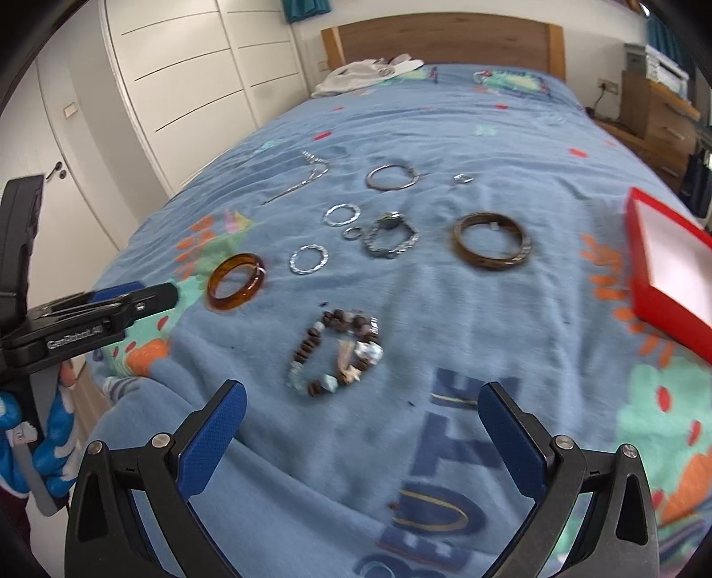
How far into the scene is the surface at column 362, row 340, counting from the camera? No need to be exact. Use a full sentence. By my estimate, the surface at column 362, row 340 is 20 centimetres from the camera.
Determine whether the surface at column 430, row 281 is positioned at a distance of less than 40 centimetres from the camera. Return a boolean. True
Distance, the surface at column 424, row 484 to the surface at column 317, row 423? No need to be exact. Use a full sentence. A string stretched from the surface at column 424, row 484 to the surface at column 317, row 423 would measure 8 centimetres.
